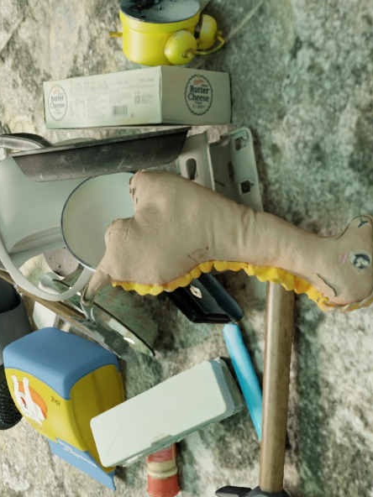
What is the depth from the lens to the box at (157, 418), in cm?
92.2
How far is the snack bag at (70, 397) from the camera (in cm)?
109.0
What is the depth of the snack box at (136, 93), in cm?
86.5
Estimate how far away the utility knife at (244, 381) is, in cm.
85.9
